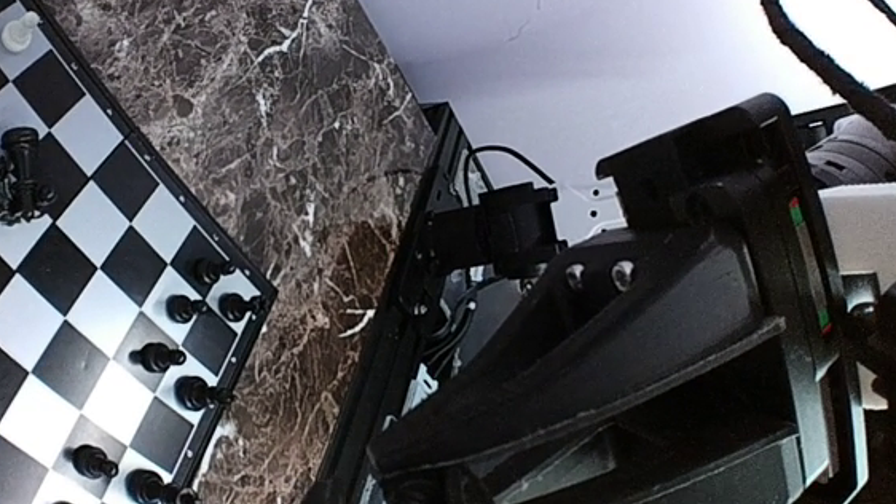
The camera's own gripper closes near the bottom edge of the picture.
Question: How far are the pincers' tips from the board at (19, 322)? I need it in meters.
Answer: It's 0.194 m.

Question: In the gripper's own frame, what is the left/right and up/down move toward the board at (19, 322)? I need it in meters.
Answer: It's 0.162 m to the left and 0.040 m down.

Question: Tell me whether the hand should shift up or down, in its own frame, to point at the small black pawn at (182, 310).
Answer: The gripper should go down.

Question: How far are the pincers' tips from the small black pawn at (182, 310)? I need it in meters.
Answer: It's 0.212 m.

